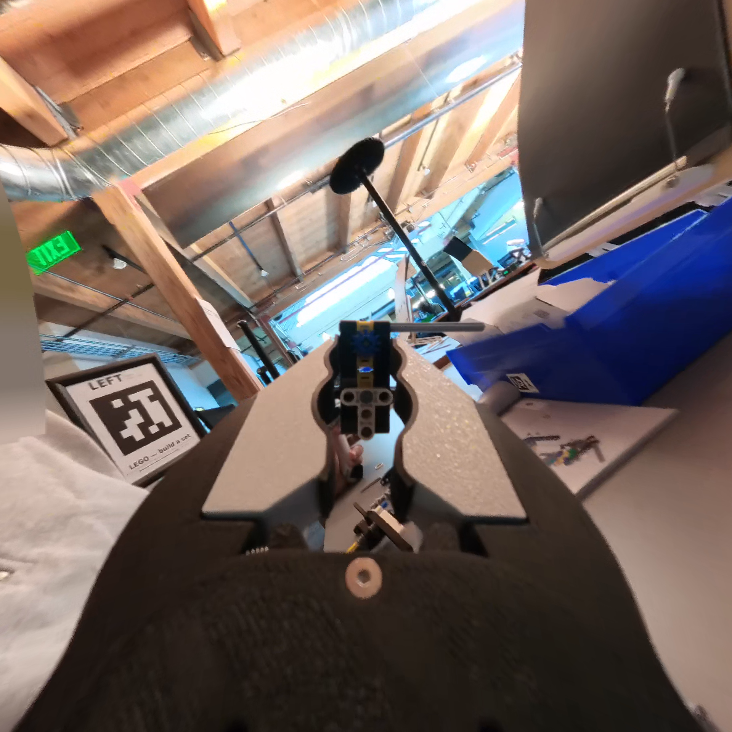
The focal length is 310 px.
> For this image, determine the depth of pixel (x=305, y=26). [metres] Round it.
Approximately 1.88 metres
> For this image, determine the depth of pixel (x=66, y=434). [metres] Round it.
Approximately 0.32 metres
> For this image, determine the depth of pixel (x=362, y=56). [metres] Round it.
Approximately 2.35 metres
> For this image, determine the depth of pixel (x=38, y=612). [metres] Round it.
Approximately 0.19 metres
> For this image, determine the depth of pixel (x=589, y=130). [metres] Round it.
Approximately 0.38 metres
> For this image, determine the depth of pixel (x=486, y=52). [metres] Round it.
Approximately 2.85 metres
